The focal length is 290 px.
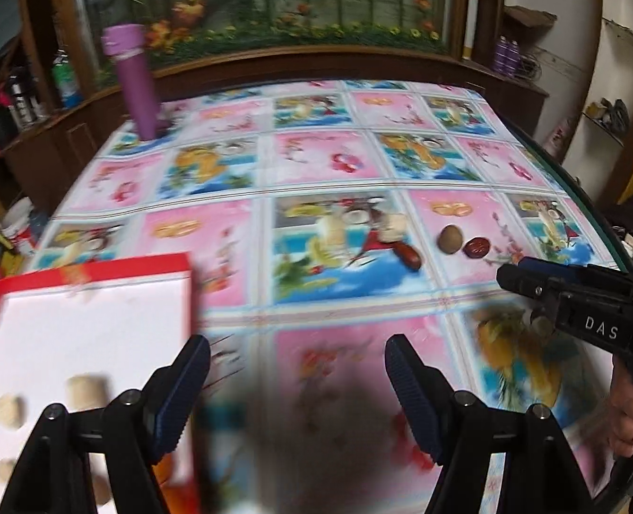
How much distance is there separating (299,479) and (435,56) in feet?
5.054

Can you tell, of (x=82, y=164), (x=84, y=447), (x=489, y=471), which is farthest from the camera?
(x=82, y=164)

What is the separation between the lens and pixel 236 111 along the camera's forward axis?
1.501 ft

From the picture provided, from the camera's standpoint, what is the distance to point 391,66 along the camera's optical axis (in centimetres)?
108.5

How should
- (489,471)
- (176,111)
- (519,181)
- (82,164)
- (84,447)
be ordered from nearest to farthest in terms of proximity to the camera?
(84,447) < (489,471) < (519,181) < (176,111) < (82,164)

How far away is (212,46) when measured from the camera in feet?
3.145

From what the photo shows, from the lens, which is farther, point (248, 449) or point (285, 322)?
point (285, 322)

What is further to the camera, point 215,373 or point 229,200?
point 229,200

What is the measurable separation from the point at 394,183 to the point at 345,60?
106.6 cm

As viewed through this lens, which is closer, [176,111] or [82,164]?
[176,111]

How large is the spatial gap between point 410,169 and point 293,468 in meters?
0.329

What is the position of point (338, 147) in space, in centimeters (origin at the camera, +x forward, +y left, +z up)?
(36.5, -3.0, 14.4)

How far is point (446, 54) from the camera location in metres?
1.083

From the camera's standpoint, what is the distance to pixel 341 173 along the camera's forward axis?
0.325 metres

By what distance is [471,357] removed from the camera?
0.605 ft

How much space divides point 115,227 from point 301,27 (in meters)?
1.214

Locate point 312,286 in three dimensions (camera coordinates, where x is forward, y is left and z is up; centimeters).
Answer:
(22.6, 0.3, -2.3)

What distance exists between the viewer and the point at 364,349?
19.2 centimetres

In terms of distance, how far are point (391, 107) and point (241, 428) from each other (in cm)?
52.2

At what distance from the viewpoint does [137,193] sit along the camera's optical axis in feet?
1.020

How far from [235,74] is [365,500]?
1.323 metres

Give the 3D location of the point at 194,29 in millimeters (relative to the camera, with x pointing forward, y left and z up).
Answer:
(881, 498, 989)

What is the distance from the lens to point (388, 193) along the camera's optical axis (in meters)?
0.300
